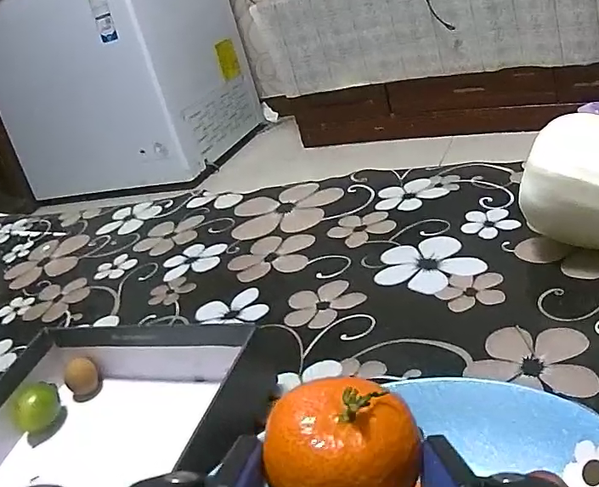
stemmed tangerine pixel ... (340, 465)
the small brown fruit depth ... 395 mm
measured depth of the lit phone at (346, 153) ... not found
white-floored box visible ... true
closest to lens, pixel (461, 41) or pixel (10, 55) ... pixel (461, 41)
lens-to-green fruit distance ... 369 mm
